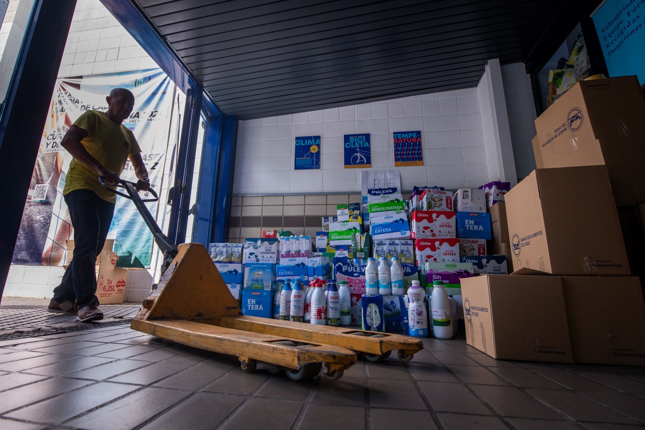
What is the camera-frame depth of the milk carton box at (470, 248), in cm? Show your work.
Edges: (459, 247), (486, 247)
Real span parallel to the image plane ~ 24.5 cm
Apparent span = 486 - 459 = 27 px
Focal length ~ 300 px
Distance from the camera = focal length * real span / apparent span = 300 * 24.5 / 27 = 272.2 cm
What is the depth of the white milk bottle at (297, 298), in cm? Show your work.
Edges: (299, 280), (295, 321)
Real span parallel to the image plane ~ 31.4 cm
Apparent span = sqrt((299 - 295)**2 + (321 - 280)**2) = 41 px
Distance from the camera = focal length * real span / apparent span = 300 * 31.4 / 41 = 229.8 cm
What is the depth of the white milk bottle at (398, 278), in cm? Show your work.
Edges: (396, 256), (397, 295)
Real span parallel to the image plane ~ 29.9 cm
Apparent span = sqrt((397 - 396)**2 + (295 - 256)**2) = 39 px
Distance from the camera = focal length * real span / apparent span = 300 * 29.9 / 39 = 230.0 cm
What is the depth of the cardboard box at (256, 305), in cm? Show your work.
Edges: (241, 303), (272, 303)
Real span parallel to the image plane ~ 27.5 cm
Apparent span = 272 - 241 = 31 px
Distance from the camera = focal length * real span / apparent span = 300 * 27.5 / 31 = 266.1 cm
